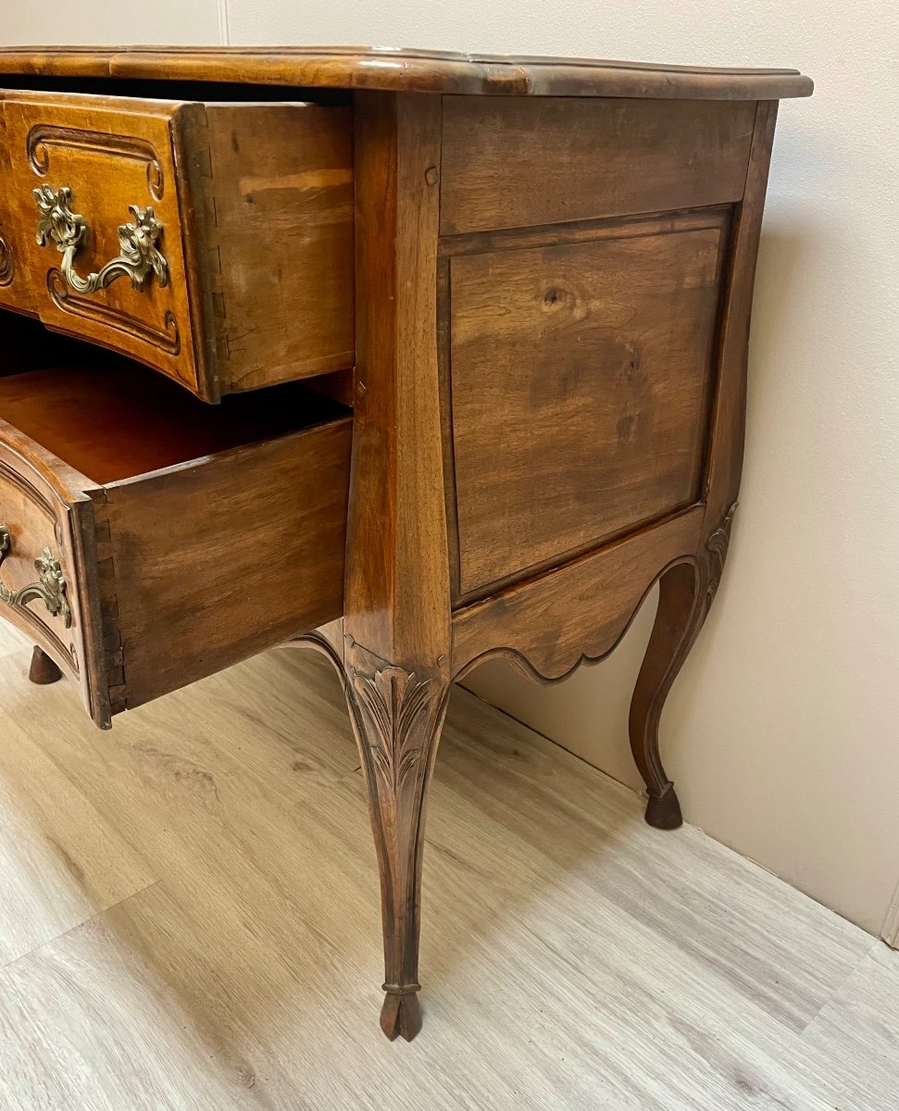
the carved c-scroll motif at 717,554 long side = 15 cm
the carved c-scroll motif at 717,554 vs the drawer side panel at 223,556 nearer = The drawer side panel
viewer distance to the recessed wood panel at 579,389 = 161 cm
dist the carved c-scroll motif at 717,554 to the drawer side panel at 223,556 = 78 cm
